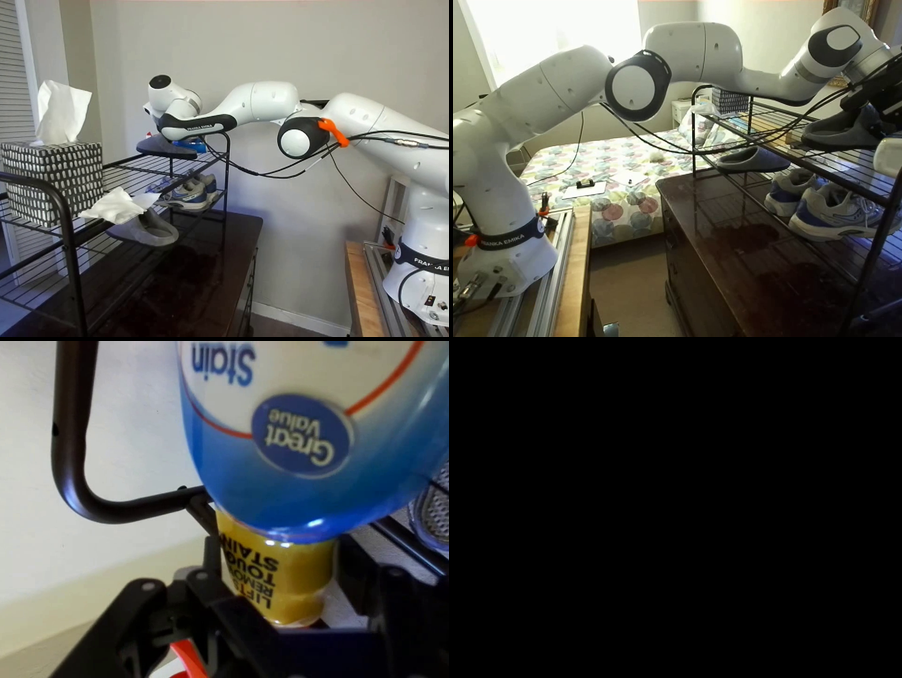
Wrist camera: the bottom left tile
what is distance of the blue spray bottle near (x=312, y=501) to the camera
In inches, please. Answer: It's roughly 4.3 in from the lens.
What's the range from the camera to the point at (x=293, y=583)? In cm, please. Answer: It's roughly 14.4 cm from the lens.
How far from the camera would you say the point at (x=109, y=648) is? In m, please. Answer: 0.087 m.
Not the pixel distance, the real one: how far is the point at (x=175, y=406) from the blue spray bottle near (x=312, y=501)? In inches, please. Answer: About 21.6 in apart.
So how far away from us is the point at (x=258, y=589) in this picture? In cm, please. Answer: Its depth is about 15.0 cm.
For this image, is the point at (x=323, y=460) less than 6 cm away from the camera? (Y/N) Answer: N
